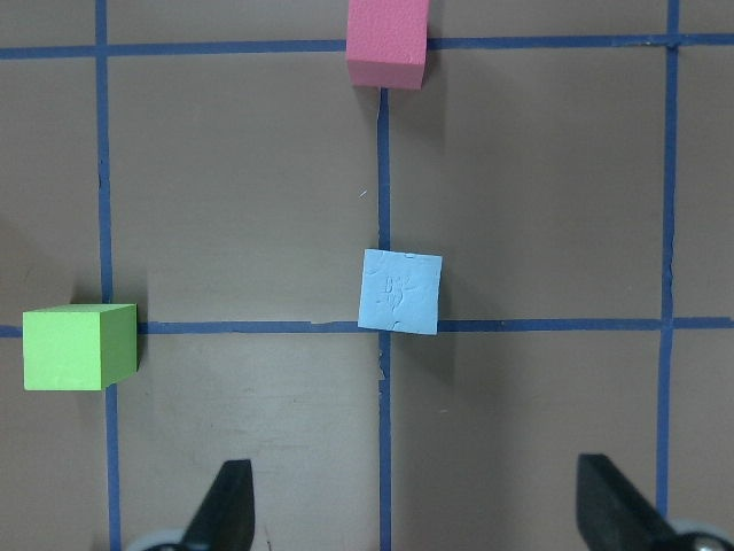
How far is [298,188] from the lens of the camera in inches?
17.98

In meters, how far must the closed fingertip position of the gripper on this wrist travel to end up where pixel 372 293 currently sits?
0.243

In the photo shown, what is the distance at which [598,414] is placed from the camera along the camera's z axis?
1.502ft

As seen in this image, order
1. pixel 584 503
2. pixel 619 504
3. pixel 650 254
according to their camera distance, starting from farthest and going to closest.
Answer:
pixel 650 254, pixel 584 503, pixel 619 504

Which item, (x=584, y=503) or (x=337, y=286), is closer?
(x=584, y=503)

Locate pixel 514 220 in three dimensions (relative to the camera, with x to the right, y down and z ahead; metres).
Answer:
(0.123, -0.048, 0.453)

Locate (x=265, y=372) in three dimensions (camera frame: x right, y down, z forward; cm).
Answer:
(-9.1, 8.3, 46.3)

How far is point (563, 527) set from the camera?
46.2 cm

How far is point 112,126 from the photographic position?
1.502 feet

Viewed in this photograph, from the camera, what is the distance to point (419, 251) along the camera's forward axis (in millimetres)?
456

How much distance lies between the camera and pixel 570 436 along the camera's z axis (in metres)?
0.459

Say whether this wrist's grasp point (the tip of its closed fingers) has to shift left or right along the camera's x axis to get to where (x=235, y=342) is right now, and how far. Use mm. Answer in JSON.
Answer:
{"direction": "left", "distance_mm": 129}

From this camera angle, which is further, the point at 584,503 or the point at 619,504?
the point at 584,503

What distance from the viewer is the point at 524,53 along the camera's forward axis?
0.447 m

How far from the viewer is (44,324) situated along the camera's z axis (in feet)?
1.325

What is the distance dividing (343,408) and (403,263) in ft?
0.487

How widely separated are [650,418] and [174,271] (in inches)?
16.92

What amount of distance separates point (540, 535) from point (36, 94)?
0.581 meters

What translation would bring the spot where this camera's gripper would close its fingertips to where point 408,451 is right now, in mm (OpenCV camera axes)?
(21, 94, 303)

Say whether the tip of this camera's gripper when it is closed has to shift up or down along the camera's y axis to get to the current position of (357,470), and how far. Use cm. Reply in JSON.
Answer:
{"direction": "down", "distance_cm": 11.1}

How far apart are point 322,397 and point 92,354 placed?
0.610 feet

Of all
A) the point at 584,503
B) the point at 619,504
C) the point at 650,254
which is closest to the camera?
the point at 619,504

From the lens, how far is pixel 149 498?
470 mm

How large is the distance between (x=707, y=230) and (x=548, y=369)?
0.177 m

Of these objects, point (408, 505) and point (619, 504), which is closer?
point (619, 504)

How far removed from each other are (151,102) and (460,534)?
45.9 cm

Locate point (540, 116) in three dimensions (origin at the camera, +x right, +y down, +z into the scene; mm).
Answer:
(144, -136, 449)
